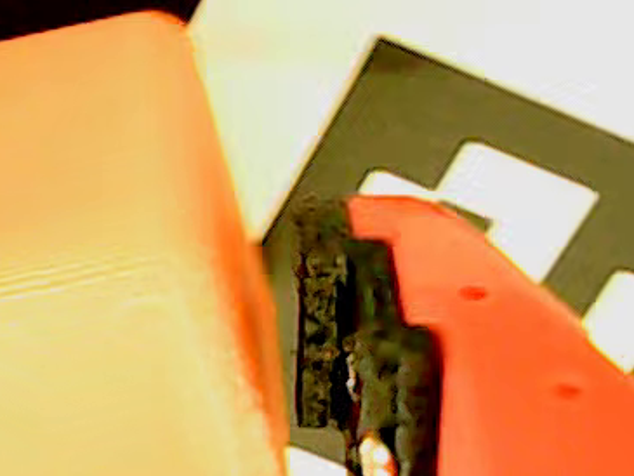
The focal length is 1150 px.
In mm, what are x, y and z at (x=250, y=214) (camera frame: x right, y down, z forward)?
(-5, -2, 84)

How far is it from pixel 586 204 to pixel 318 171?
20 mm

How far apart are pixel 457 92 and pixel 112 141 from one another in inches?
1.10

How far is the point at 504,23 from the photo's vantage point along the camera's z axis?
79 mm

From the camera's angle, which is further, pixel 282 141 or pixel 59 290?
pixel 282 141

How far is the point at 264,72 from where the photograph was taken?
8.0cm

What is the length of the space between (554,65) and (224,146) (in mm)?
24

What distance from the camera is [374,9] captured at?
78 millimetres

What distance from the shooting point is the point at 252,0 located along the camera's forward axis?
0.077 meters

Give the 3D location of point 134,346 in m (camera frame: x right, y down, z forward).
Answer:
(-0.010, 0.006, 0.061)

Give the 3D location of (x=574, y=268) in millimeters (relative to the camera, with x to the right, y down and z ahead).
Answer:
(20, 2, 88)

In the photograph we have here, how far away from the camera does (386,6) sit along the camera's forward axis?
7.8 cm

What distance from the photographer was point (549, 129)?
83 mm

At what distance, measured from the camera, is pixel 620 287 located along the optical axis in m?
0.089

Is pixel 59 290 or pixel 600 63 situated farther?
pixel 600 63

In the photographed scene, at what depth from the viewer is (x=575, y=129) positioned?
0.083 meters

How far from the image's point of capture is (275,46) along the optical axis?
7.9 cm

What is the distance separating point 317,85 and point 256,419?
0.026m

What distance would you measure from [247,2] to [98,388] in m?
0.030
